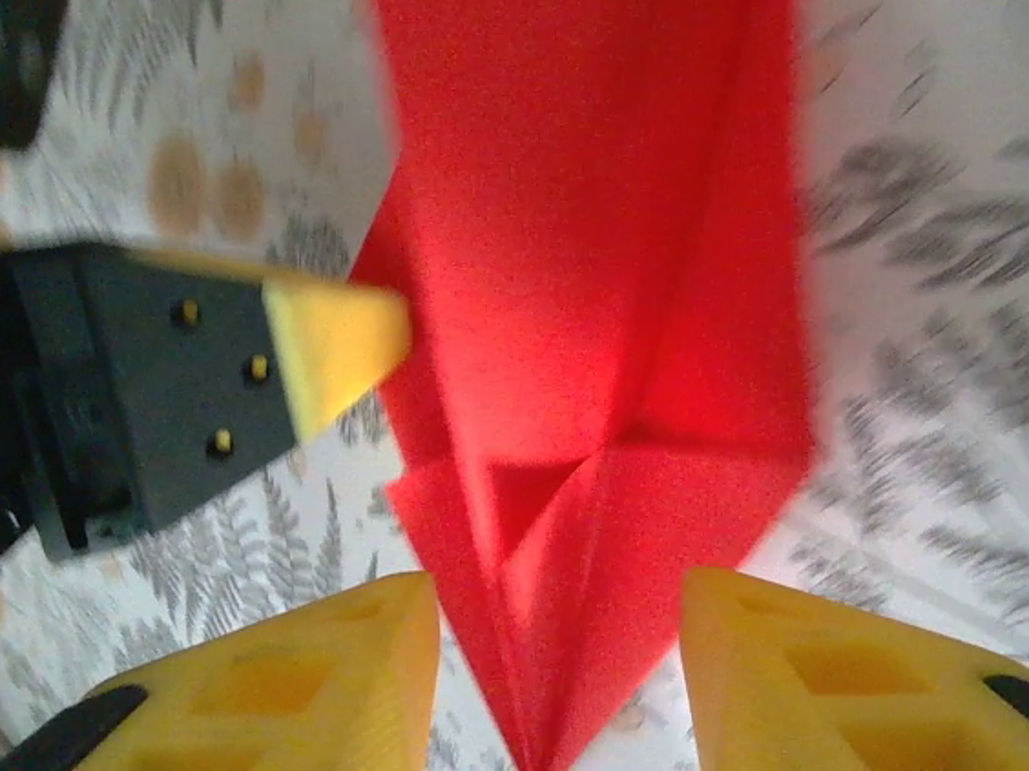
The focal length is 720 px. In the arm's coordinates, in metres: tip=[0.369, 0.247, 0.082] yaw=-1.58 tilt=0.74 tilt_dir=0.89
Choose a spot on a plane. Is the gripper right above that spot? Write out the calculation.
Plane: at (601, 261)
Going straight down, the gripper lands at: (738, 502)
Offset right in the image ~ -0.025 m
Offset up in the image ~ 0.050 m
Image right, in the arm's axes = (cos(yaw), sin(yaw)) = (cos(-1.58), sin(-1.58)) = (-0.009, -1.000)
Image up, in the arm's axes = (-sin(yaw), cos(yaw)) = (1.000, -0.009)
Move = offset right * image right + offset up * image up = -0.025 * (-0.009, -1.000) + 0.050 * (1.000, -0.009) = (0.050, 0.025) m
Target = tip + move = (0.369, 0.247) + (0.050, 0.025) = (0.419, 0.272) m
Distance to move = sqrt(0.050**2 + 0.025**2) = 0.056 m
Lined up (within 0.02 m)? 0.056 >= 0.02, so no
